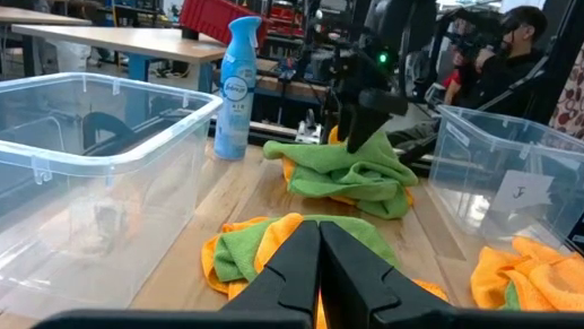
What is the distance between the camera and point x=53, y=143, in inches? About 15.5 in.
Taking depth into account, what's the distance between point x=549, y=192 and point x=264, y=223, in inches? About 15.2 in.
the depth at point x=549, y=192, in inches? About 19.2 in.
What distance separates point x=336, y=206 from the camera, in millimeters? About 554 mm.
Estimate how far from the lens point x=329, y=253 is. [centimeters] About 8.4 cm.
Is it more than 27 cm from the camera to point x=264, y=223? Yes.
